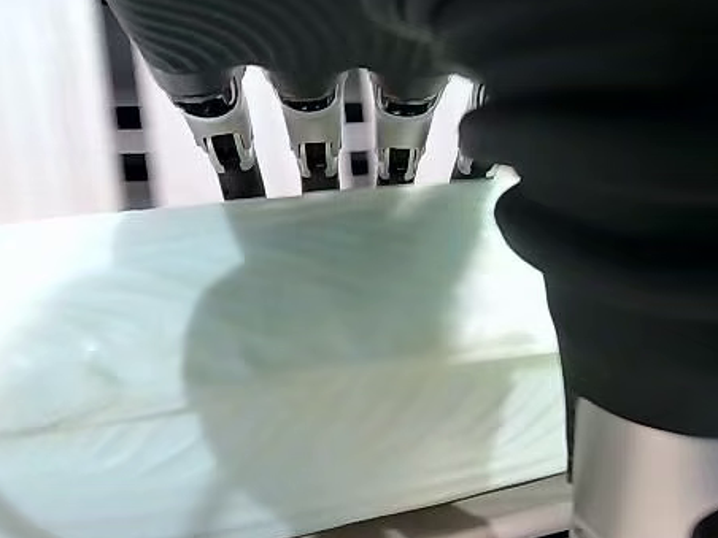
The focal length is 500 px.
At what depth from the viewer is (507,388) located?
0.296ft

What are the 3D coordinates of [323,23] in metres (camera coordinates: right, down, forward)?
(-0.005, -0.035, 0.077)

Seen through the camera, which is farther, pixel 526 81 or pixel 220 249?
pixel 220 249

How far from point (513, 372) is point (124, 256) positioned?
0.08m

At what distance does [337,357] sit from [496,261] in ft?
0.13

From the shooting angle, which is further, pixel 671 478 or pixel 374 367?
pixel 374 367

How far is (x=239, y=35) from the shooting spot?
0.08 m

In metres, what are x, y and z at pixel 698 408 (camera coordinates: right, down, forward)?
(0.042, 0.017, 0.060)

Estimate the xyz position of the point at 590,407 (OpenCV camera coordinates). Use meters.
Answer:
(0.034, 0.020, 0.071)

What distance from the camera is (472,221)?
10.9 centimetres

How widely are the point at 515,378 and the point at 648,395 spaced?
29mm

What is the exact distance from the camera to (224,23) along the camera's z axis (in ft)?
0.26

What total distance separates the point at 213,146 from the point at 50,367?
72mm

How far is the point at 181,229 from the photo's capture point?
0.10m

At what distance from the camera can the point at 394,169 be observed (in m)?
0.16

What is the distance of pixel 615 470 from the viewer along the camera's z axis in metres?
0.07

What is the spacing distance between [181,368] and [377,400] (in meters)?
0.04

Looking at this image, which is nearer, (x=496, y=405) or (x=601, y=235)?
(x=601, y=235)

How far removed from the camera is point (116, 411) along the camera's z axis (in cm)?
8.1

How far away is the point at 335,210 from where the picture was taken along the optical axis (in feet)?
0.36

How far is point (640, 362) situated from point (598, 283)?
0.01 metres
